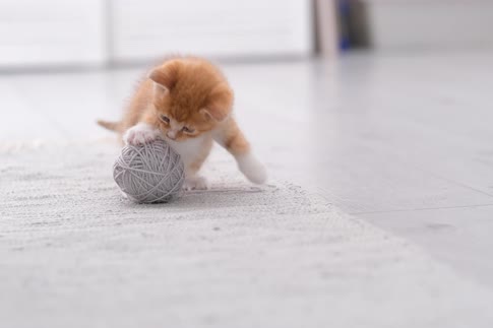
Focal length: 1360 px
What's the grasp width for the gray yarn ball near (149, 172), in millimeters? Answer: 69 mm
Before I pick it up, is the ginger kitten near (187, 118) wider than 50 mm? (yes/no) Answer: yes
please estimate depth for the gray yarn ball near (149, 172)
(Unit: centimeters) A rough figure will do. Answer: 130 cm
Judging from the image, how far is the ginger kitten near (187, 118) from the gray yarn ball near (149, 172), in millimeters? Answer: 66 mm
